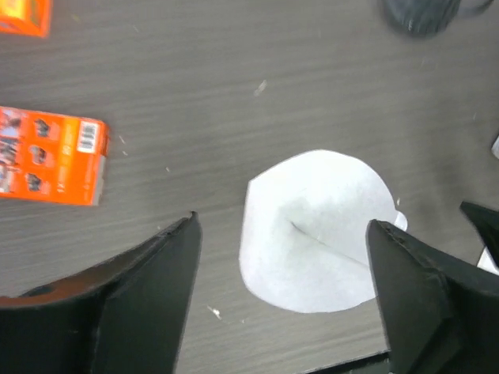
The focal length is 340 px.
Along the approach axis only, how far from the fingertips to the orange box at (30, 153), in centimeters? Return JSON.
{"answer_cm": 19.5}

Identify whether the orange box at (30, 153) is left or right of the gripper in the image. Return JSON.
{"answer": "left"}

